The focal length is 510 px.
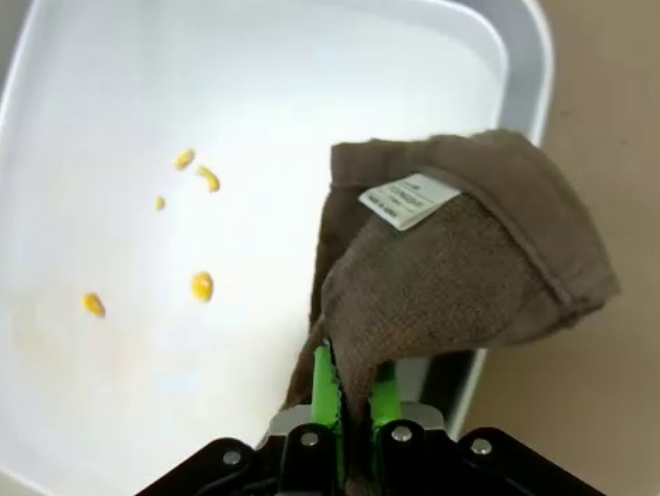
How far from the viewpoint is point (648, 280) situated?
21.7 centimetres

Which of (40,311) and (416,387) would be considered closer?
(416,387)

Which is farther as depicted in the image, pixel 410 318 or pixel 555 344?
pixel 555 344

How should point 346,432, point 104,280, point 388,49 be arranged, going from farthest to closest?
point 104,280, point 388,49, point 346,432

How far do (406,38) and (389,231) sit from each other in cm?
13.1

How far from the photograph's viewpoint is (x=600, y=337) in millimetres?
223

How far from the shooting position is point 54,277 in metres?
0.250

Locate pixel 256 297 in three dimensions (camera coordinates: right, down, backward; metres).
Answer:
(-0.035, 0.023, -0.239)

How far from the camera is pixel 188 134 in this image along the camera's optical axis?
0.776 ft

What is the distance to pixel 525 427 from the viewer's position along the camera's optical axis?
231mm

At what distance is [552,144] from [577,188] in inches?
0.95

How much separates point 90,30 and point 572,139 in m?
0.253

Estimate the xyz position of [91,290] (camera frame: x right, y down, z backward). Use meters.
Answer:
(-0.124, 0.023, -0.248)

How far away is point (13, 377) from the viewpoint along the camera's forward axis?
0.259 metres

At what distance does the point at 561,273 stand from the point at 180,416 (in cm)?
20.2

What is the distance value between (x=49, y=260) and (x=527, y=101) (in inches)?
9.87

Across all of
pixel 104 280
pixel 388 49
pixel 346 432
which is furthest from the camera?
pixel 104 280

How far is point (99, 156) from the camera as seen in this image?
0.796 ft

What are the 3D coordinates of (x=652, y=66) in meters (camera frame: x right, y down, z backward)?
(0.160, -0.088, -0.207)

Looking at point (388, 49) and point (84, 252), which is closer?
point (388, 49)

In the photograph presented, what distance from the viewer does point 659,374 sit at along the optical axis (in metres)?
0.220

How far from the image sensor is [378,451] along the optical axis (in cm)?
10.0

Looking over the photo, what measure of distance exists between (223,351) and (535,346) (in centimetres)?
14.9
